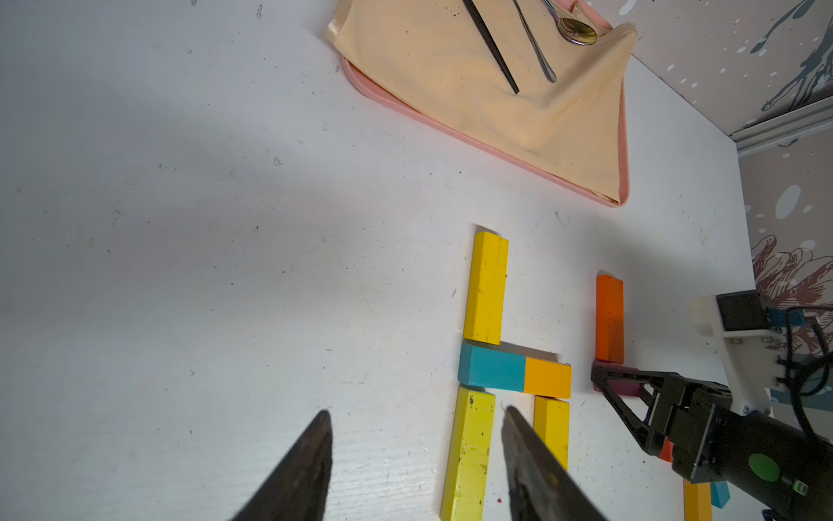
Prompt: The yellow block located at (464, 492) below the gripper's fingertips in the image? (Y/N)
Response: Y.

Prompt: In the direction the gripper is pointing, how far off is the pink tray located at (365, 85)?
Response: Estimated 205 mm.

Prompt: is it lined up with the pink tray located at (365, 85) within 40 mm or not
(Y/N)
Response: N

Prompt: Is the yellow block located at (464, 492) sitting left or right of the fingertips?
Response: Right, I think.

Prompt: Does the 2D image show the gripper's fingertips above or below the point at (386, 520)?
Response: The gripper's fingertips appear above the point at (386, 520) in the 2D image.

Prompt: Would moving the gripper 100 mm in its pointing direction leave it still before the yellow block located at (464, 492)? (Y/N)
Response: N

